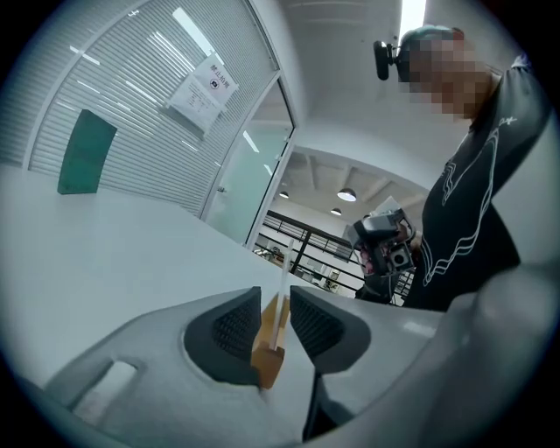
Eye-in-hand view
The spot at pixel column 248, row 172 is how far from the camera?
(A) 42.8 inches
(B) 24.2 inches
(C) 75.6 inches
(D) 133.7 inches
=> C
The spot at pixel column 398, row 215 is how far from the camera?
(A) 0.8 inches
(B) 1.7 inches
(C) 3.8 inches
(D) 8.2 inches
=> D
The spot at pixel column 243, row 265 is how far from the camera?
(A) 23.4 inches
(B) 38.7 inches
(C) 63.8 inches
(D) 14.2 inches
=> D
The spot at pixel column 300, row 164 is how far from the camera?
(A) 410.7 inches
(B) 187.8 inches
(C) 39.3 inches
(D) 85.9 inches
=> B
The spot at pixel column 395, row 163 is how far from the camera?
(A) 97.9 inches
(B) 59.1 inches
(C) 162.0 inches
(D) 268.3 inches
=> B
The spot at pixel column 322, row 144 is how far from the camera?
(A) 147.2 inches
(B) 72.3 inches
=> B
